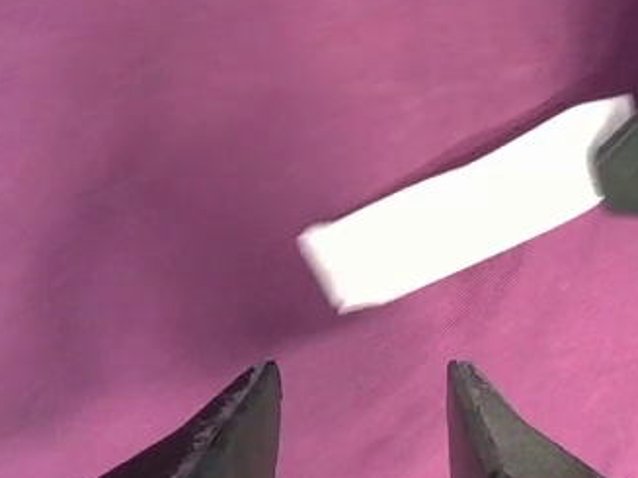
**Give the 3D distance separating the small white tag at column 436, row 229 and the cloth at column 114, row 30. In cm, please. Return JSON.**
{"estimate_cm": 7.2}

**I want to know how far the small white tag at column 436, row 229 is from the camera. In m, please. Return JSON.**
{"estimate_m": 0.159}

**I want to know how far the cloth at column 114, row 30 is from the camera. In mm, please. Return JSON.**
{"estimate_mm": 119}

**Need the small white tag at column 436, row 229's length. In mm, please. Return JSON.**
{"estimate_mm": 63}

